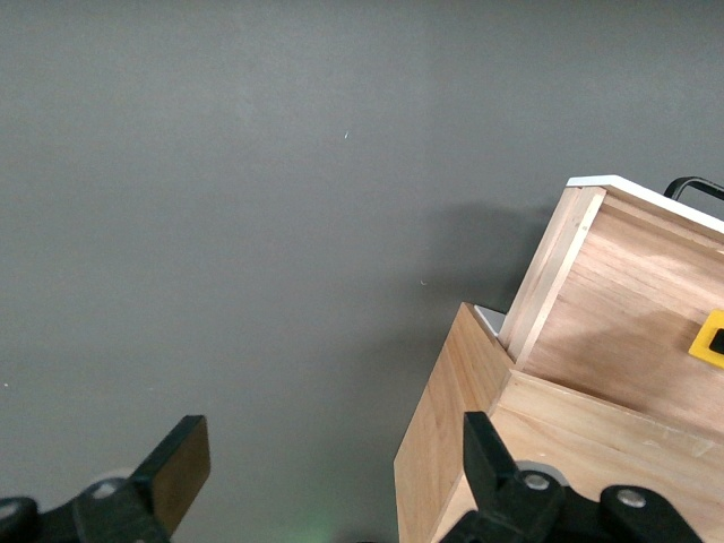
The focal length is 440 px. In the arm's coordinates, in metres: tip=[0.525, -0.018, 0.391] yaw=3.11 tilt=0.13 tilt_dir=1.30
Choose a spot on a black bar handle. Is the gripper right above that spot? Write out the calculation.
Black bar handle: pixel (677, 186)
Spot straight below the gripper: (366, 259)
Offset right in the picture: about 0.282 m
Offset up in the picture: about 0.087 m
Picture right, in the arm's axes = (cos(yaw), sin(yaw)) = (cos(3.11), sin(3.11)) = (-1.000, 0.032)
Picture up, in the arm's axes = (-sin(yaw), cos(yaw)) = (-0.032, -1.000)
Move = offset right * picture right + offset up * picture up = 0.282 * (-1.000, 0.032) + 0.087 * (-0.032, -1.000) = (-0.285, -0.078) m
New position = tip + move = (0.525, -0.018) + (-0.285, -0.078) = (0.240, -0.096) m
Distance to move = sqrt((-0.285)^2 + (-0.078)^2) = 0.295 m
Lined up (within 0.02 m)? 0.295 >= 0.02, so no
